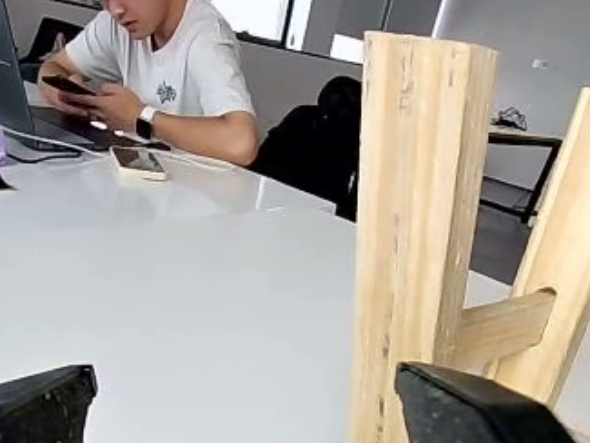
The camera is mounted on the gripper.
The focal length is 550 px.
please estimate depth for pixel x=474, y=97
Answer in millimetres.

about 177 millimeters

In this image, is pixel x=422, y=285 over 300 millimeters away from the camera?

nope

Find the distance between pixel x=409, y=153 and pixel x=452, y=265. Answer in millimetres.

about 37 millimeters

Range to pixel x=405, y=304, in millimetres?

about 186 millimeters

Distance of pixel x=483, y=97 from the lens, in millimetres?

about 180 millimeters

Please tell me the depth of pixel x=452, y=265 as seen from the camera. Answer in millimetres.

about 181 millimeters

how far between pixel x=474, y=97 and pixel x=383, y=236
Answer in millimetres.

about 46 millimeters

